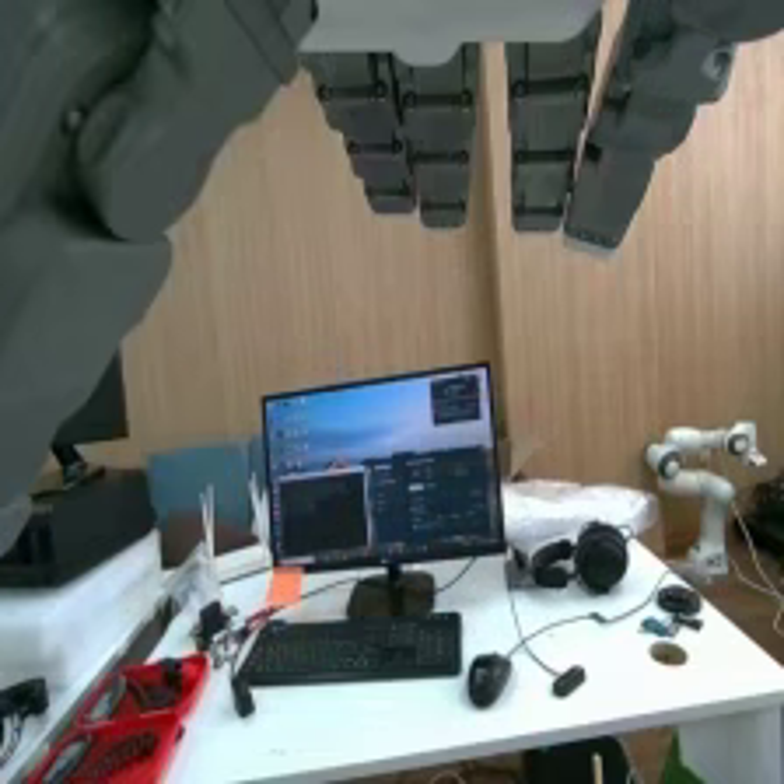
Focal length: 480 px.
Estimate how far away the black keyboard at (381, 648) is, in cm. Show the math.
True size ≈ 45.4 cm
Edge pixels: (245, 655), (461, 644)
Size in pixels = √((461 - 245)² + (655 - 644)²) = 216 px
Depth = focal length × true size / size in pixels = 480 × 45.4 / 216 = 100.9 cm
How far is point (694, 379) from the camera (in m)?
2.76
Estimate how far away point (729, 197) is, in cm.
269.3
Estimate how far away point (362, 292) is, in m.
2.83
